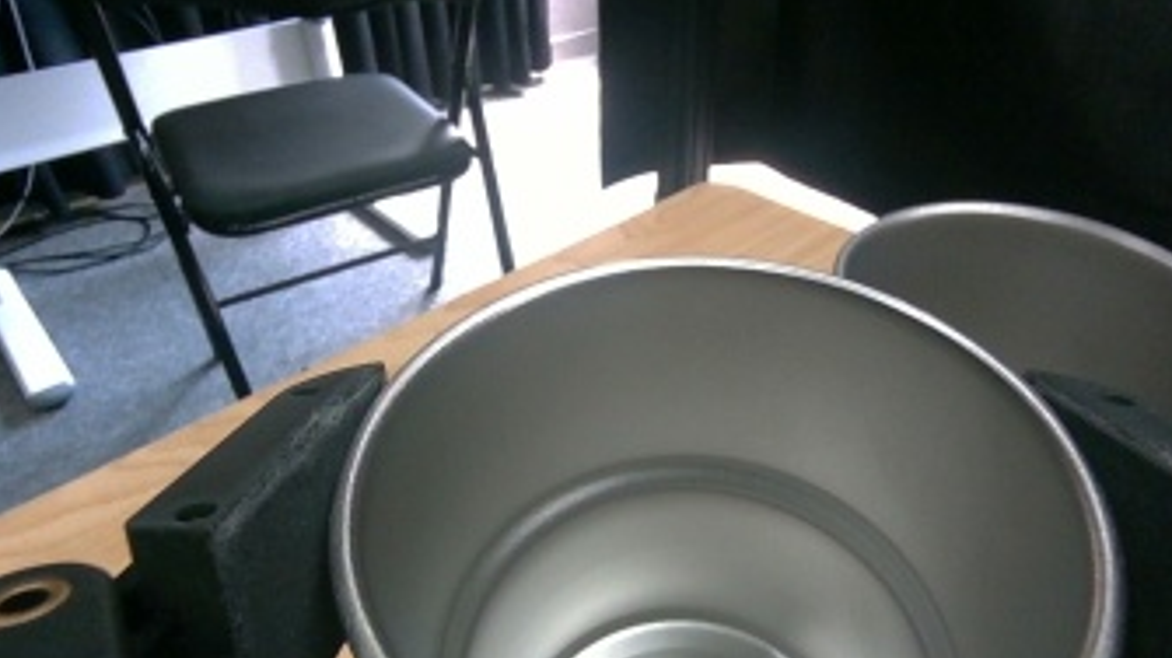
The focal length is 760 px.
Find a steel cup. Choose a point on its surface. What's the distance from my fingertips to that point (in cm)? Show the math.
Where the fingertips would meet: pixel (695, 429), depth ~ 11.2 cm
Steel cup: pixel (725, 544), depth ~ 11.2 cm
Forward = object depth - fingertip depth = 11.2 - 11.2 = 0.0 cm
Right of the fingertips ~ 0.5 cm
Down from the fingertips ~ 1.7 cm
Straight-line distance = sqrt(forward**2 + right**2 + down**2) = sqrt(0.0**2 + 0.5**2 + 1.7**2) = 1.8 cm
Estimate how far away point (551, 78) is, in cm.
241.1
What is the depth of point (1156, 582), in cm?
7.1
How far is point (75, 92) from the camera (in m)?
1.398
